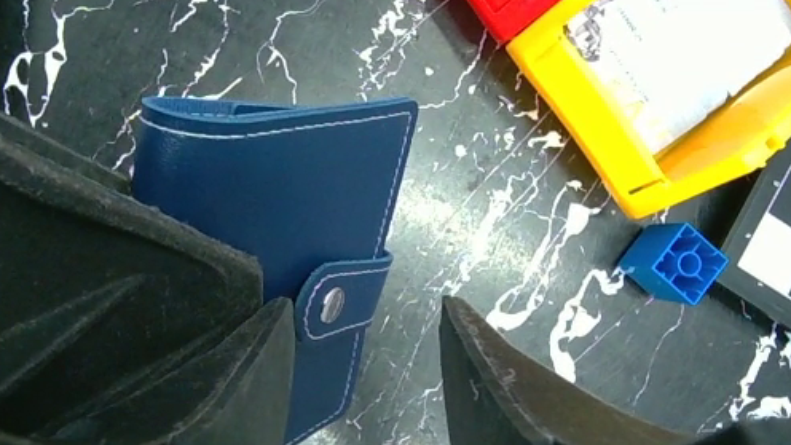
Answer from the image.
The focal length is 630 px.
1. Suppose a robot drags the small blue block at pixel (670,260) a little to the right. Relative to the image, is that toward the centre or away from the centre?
Away from the centre
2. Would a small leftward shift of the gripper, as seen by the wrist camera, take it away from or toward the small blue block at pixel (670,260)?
Away from
